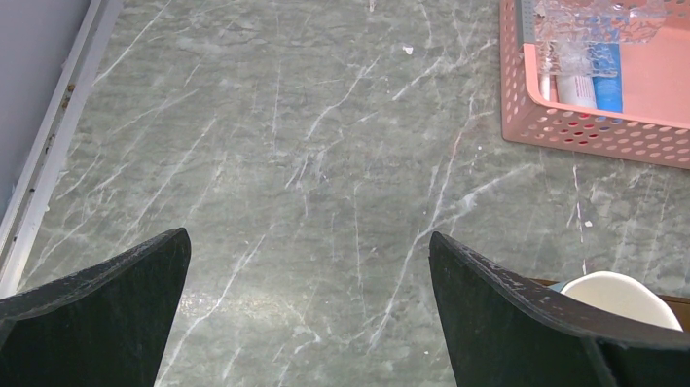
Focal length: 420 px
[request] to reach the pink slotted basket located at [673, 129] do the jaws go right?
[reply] yes
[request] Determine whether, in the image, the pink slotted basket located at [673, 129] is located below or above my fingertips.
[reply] The pink slotted basket located at [673, 129] appears above the fingertips in the image.
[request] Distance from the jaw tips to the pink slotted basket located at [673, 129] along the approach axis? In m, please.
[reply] 0.196 metres ahead.
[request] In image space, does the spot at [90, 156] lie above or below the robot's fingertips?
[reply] In the photo, the spot at [90, 156] is above the robot's fingertips.
